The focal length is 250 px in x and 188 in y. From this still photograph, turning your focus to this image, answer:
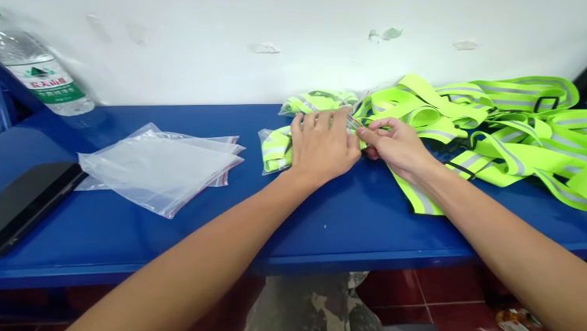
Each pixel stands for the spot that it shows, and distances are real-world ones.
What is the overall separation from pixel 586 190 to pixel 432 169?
0.656 ft

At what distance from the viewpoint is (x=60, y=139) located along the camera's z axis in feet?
2.05

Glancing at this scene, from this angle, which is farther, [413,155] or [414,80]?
[414,80]

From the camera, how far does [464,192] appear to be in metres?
0.24

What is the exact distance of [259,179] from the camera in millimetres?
364

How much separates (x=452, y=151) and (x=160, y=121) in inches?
23.29

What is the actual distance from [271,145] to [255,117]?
0.679ft

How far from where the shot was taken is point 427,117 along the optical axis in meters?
0.40

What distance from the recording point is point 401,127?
0.31 meters

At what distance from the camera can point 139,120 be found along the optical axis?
60.1 cm

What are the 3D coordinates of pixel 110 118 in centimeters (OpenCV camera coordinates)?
(-40.2, -14.0, 58.8)

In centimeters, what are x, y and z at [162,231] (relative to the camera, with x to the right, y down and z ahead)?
(-15.3, 10.1, 32.9)

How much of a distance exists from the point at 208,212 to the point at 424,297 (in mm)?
952

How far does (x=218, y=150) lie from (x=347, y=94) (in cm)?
26.7

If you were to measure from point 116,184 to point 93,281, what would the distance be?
150 millimetres

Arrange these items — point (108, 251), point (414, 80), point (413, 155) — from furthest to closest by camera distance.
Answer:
point (414, 80) → point (108, 251) → point (413, 155)

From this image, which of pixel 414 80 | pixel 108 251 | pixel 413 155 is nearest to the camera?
pixel 413 155

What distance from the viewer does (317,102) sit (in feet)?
1.44

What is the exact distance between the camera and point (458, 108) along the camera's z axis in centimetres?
40.3

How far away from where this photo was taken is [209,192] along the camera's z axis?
35.0cm

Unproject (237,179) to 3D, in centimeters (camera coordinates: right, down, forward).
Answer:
(-7.6, 2.4, 36.3)
